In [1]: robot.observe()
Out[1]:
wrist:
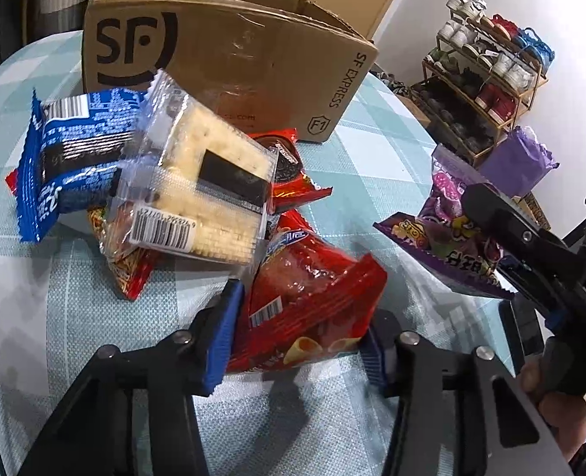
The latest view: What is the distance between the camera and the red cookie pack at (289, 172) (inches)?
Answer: The camera is separated from the red cookie pack at (289, 172) by 6.4 in.
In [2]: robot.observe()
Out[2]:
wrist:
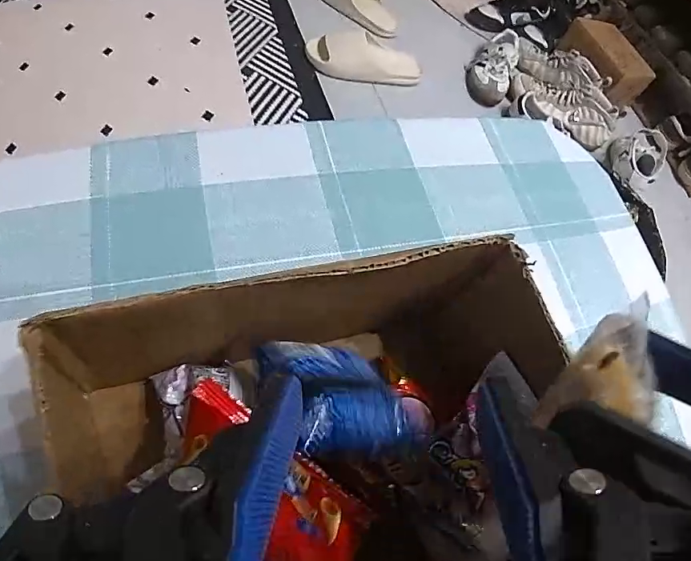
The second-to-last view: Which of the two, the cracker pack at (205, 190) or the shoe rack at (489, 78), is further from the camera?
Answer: Checking the cracker pack at (205, 190) against the shoe rack at (489, 78), the farther from the camera turns out to be the shoe rack.
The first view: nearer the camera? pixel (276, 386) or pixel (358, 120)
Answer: Of pixel (276, 386) and pixel (358, 120), the camera is closer to pixel (276, 386).
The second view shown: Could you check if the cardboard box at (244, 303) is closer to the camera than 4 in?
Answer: No
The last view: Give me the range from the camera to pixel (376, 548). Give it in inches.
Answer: Pixel (376, 548) is at a depth of 10.5 in.
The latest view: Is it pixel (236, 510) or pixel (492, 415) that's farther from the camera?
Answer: Between pixel (236, 510) and pixel (492, 415), the object deeper in the scene is pixel (492, 415).
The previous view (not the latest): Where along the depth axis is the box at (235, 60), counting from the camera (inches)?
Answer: Along the camera's viewing axis, the box at (235, 60) is 5.5 in out.
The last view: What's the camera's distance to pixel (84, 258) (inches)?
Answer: The distance between the camera and pixel (84, 258) comes out to 12.4 in.
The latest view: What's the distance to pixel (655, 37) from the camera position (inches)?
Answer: The distance between the camera and pixel (655, 37) comes out to 54.3 in.
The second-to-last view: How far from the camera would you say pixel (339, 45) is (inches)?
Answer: Looking through the camera, pixel (339, 45) is about 5.8 in away.
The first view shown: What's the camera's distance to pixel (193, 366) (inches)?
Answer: The range from the camera to pixel (193, 366) is 2.7 in.
